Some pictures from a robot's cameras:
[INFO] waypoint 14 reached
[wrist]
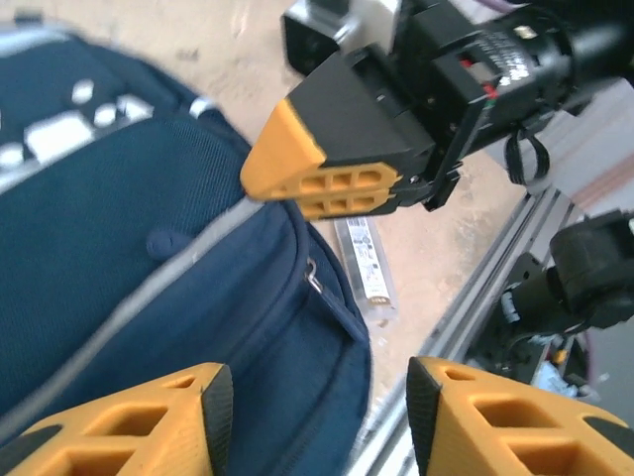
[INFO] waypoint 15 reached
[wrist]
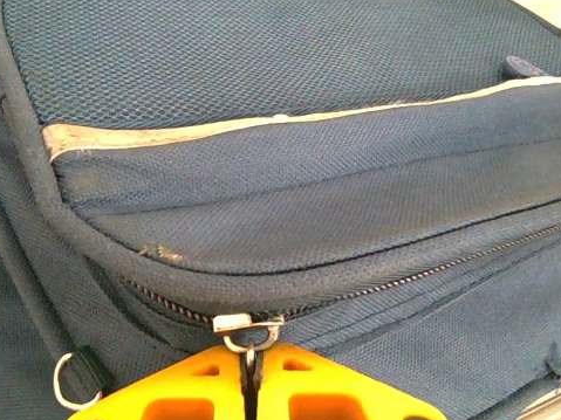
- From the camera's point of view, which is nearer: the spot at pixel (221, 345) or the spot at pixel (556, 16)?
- The spot at pixel (221, 345)
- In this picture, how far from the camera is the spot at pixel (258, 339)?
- 0.087 m
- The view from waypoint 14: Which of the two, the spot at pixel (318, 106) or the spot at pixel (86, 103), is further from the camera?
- The spot at pixel (86, 103)
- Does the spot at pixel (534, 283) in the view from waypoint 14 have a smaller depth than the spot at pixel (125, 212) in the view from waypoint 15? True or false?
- False
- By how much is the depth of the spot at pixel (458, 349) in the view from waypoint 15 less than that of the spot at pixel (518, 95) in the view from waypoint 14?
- 0.022 m
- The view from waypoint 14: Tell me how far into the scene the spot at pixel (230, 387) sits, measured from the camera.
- 0.094 m
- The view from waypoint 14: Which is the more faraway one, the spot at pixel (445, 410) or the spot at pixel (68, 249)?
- The spot at pixel (68, 249)
